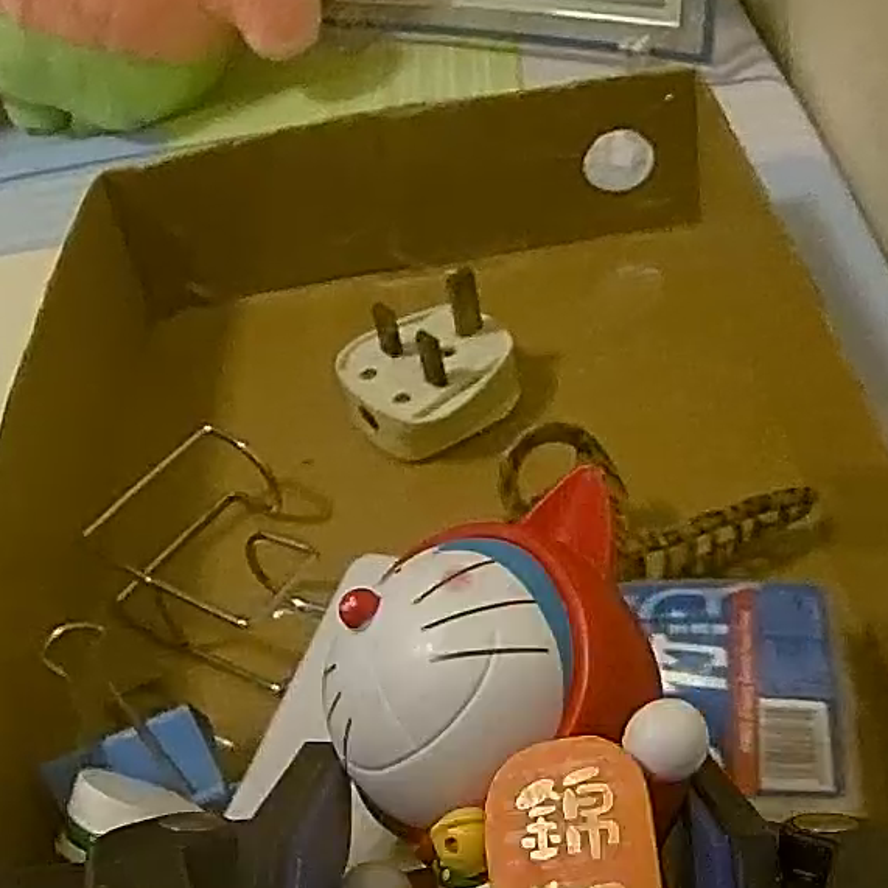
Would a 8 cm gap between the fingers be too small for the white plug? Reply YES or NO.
NO
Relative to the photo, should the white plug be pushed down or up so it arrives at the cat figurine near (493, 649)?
down
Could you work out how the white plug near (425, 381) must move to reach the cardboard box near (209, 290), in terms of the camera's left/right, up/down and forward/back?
8.4 cm left; 4.2 cm up; 7.2 cm forward
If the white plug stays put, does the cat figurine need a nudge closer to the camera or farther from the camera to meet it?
farther
